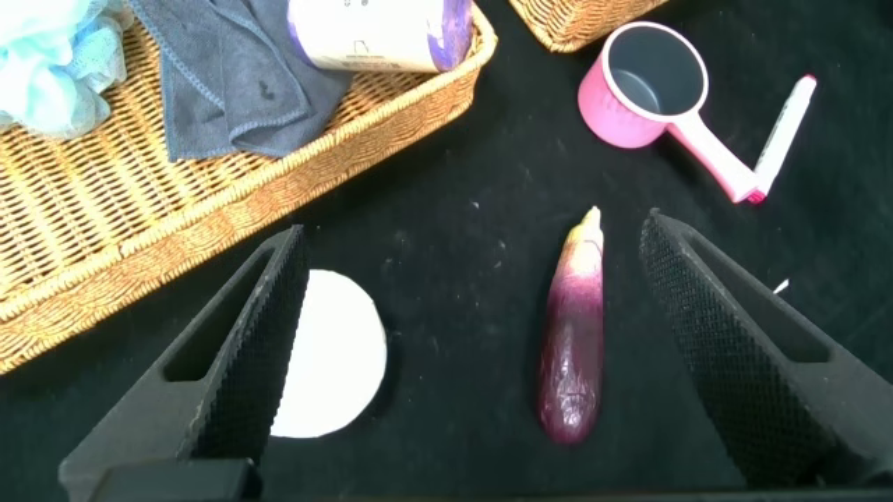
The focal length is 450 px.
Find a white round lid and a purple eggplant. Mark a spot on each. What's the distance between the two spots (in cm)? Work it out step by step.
White round lid: pixel (335, 354), depth ≈ 27.9 cm
Purple eggplant: pixel (575, 335), depth ≈ 28.8 cm
Gap across the image ≈ 15.2 cm
Depth gap = 28.8 − 27.9 = 0.9 cm
Straight-line distance = √(gap across the image² + depth gap²) = √(15.2² + 0.9²) = 15.2 cm
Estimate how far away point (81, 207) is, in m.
0.296
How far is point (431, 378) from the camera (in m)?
0.304
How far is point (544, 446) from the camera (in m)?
0.301
